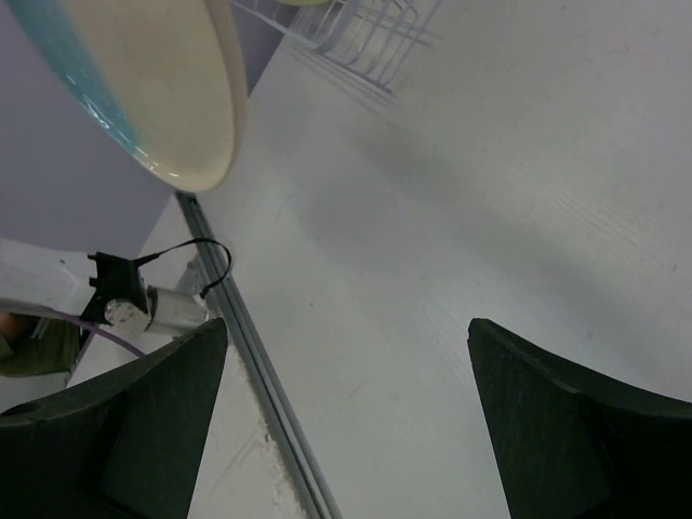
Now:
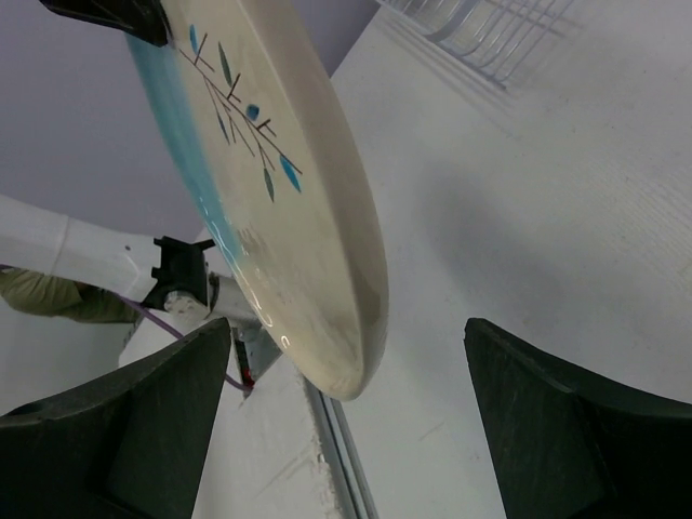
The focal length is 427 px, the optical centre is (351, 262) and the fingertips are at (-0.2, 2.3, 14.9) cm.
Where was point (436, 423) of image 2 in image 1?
[362, 378]
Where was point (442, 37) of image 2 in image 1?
[326, 50]
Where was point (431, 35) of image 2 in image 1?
[317, 48]
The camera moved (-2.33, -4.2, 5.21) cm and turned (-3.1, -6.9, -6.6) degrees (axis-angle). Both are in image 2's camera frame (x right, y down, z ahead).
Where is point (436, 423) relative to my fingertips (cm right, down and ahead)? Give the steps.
Match in image 1: (362, 378)
Lens distortion: small
With the camera's turn undone = (362, 378) rotated by (3.1, 6.9, 6.6) degrees = (401, 358)
Shift in y = 358 - 423 = -65 px
Pixels from centre = 358 - 262 = 96 px
Depth = (focal length · move down - pixels from centre · move ahead) / shift = (427 · (-4.2) - 96 · 5.21) / (-65) = (-1793.4 - 500.16) / (-65) = -2293.56 / (-65) = 35.3 cm
Right of the camera ≈ 7.1 cm
Down from the camera ≈ 13.4 cm
Offset = (right, down, depth) - fingertips = (7.1, 13.4, 35.3) - (-0.2, 2.3, 14.9) = (7.3, 11.1, 20.4) cm
If I closed now, would that point be between the fingertips? no
